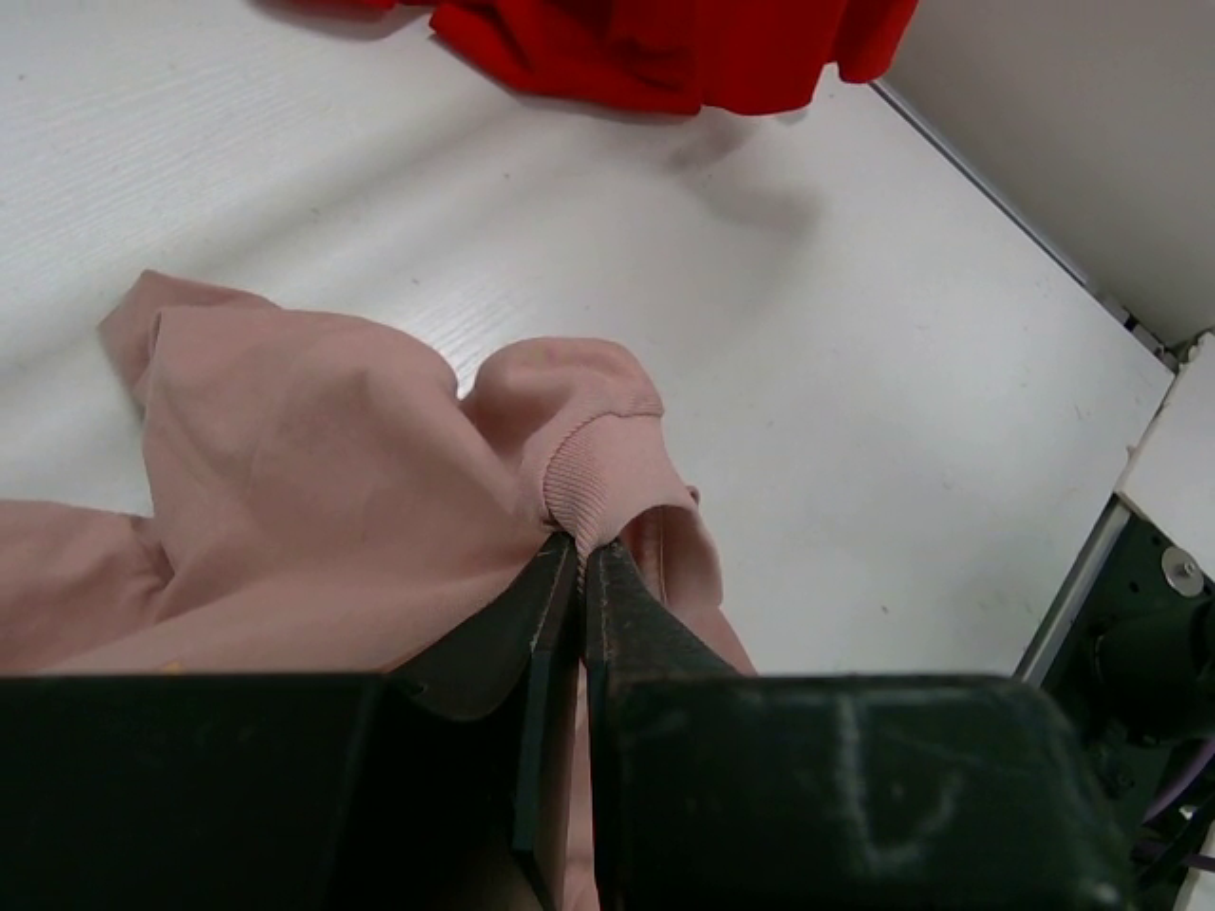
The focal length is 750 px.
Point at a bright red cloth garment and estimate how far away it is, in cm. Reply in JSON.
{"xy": [638, 55], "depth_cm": 44.3}
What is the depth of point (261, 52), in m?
0.38
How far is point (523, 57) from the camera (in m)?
0.42
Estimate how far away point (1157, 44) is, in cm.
45.7
